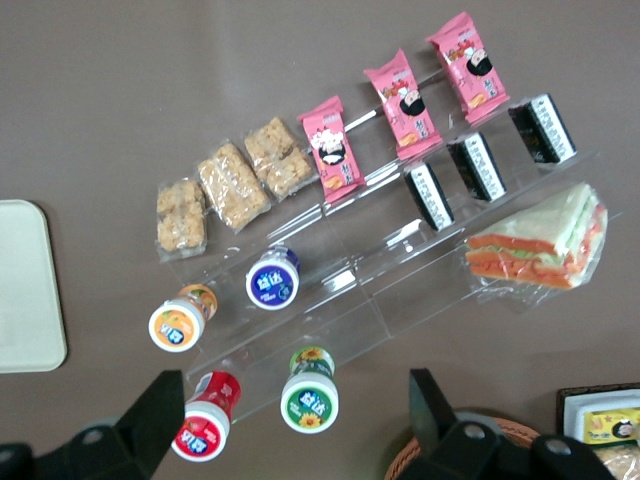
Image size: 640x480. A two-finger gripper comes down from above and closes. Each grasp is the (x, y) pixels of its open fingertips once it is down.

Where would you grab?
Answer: [[308, 167], [356, 143]]

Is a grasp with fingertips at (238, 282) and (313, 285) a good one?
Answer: Yes

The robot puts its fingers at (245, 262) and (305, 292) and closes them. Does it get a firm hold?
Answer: Yes

